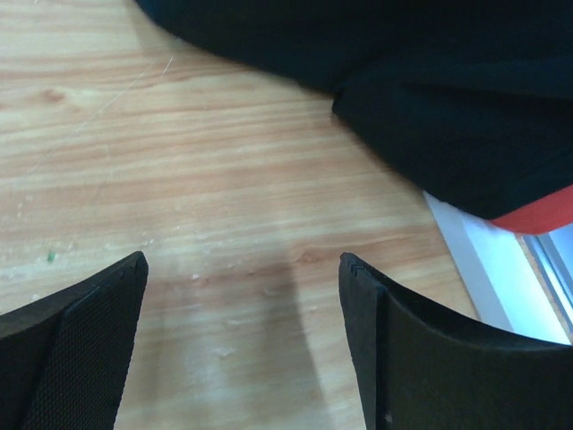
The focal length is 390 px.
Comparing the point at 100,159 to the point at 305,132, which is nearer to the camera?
the point at 100,159

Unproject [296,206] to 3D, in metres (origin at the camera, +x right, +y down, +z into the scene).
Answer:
(0.005, -0.005, 0.213)

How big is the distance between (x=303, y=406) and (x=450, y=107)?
0.483 feet

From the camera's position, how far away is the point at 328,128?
24.1cm

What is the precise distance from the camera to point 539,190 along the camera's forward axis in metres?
0.170

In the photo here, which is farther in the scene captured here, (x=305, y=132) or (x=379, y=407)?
(x=305, y=132)

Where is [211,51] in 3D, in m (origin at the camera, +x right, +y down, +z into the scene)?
(-0.044, -0.095, 0.221)

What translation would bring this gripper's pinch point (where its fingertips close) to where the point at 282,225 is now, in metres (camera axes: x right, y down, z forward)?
(0.014, -0.013, 0.057)

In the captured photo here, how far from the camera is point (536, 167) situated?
0.169 m

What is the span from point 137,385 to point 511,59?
7.70 inches

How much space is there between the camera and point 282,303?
19.0 cm

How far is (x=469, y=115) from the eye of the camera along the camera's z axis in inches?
6.63

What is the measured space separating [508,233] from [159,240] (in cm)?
18.9

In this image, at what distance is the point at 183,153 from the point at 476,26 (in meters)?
0.145

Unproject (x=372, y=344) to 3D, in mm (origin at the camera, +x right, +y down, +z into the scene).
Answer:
(23, 36, 108)

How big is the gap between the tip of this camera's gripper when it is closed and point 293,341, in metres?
0.058

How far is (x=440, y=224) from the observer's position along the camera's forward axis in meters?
0.236

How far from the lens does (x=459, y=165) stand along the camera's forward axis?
0.632ft

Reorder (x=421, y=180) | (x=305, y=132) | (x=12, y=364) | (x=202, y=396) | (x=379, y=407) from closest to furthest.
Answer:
(x=12, y=364), (x=379, y=407), (x=202, y=396), (x=421, y=180), (x=305, y=132)

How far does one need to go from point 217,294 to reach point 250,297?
16 millimetres

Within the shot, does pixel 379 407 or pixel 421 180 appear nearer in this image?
pixel 379 407

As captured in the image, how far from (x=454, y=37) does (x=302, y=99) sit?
3.98 inches

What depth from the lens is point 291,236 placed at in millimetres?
205

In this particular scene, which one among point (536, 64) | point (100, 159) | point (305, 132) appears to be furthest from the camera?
point (305, 132)

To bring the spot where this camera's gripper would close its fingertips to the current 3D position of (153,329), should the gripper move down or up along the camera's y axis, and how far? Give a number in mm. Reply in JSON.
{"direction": "down", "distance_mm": 32}

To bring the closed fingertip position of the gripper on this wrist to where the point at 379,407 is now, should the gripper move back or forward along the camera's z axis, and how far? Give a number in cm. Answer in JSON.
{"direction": "back", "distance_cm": 4.6}

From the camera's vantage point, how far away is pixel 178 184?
0.197m
